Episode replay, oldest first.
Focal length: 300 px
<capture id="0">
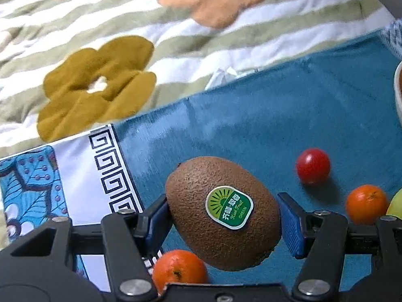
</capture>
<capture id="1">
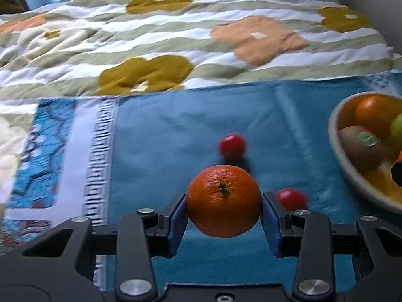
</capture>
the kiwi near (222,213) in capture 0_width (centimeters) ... 6
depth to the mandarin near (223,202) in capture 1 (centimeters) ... 13
